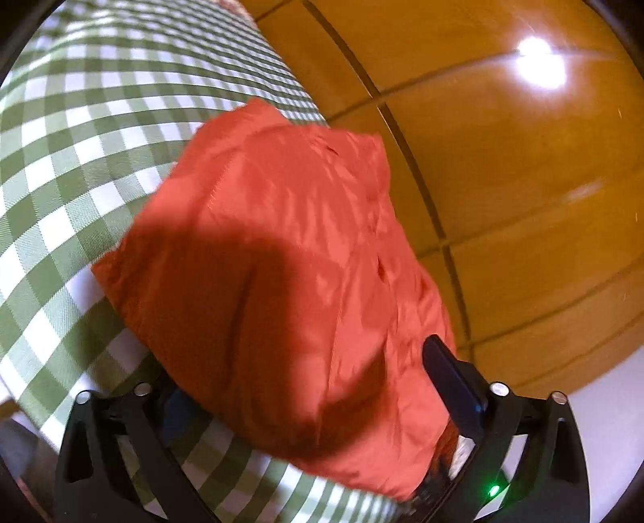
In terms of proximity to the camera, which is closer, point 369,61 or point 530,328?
point 369,61

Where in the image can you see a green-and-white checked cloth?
[81,141]

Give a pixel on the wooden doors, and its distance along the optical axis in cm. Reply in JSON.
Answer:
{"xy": [503, 181], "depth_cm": 45.3}

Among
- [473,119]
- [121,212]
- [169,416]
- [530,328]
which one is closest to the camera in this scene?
[169,416]

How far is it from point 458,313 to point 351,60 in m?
0.768

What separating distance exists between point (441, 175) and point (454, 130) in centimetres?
11.8

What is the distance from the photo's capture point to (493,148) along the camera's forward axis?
0.426 meters

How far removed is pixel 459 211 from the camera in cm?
53.7

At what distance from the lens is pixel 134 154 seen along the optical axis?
3.61 inches

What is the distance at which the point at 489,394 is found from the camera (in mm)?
65

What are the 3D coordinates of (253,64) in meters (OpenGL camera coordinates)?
(-0.102, 0.303, -0.263)

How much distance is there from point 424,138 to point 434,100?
10.0 cm

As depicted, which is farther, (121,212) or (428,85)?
(428,85)

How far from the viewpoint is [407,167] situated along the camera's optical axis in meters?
0.534

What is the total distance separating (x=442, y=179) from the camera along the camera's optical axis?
0.515 m

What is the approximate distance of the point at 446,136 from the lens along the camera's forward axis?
45.7cm

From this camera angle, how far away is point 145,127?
99 millimetres

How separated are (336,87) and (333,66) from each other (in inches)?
2.31

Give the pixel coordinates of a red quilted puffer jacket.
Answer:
[282,241]

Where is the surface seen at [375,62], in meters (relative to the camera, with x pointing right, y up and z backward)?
(0.124, 0.480, -0.416)
